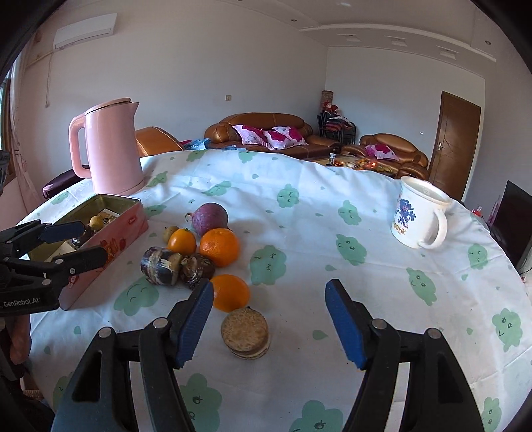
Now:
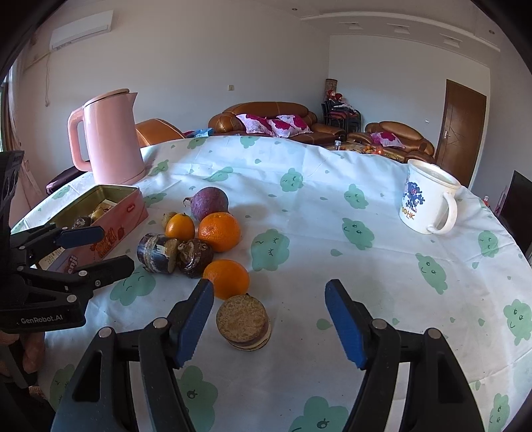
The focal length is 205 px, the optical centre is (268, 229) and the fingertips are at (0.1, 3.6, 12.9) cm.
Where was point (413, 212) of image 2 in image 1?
[404, 227]
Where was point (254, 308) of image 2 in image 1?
[255, 320]
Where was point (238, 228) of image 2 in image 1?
[238, 244]
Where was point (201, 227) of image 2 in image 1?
[203, 242]
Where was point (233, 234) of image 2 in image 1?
[233, 249]
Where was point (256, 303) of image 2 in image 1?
[258, 316]
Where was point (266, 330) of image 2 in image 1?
[267, 340]
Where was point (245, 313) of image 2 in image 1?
[247, 324]
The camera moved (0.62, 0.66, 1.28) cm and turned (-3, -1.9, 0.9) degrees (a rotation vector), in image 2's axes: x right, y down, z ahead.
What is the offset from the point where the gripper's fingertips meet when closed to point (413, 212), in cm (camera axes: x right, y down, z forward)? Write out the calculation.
Same point in image 1: (404, 227)
Lens distortion: too large to triangulate
Depth by eye: about 25.7 cm
Right of the camera: about 22.3 cm
Down from the camera: about -2.6 cm
Offset = (right, down, depth) - fingertips = (22.3, -2.6, 25.7) - (0.1, 3.6, 12.9) = (22.2, -6.2, 12.8) cm
If I closed now, would that point be between the fingertips? no
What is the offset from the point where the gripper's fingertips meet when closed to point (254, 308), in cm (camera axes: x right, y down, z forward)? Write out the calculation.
Same point in image 1: (255, 320)
Lens distortion: small
With the camera's turn undone = (255, 320) rotated by (3, 1.9, -0.9) degrees = (263, 307)
Disparity in x = 263 - 254 = 9 px, too small to triangulate
Depth by eye: about 12.9 cm
Right of the camera: about -1.0 cm
Down from the camera: about 5.3 cm
Offset = (right, down, depth) - fingertips = (-1.0, 5.3, 12.9) - (0.1, 3.6, 12.9) = (-1.1, 1.7, 0.0) cm
If I closed now, would that point be between the fingertips? maybe
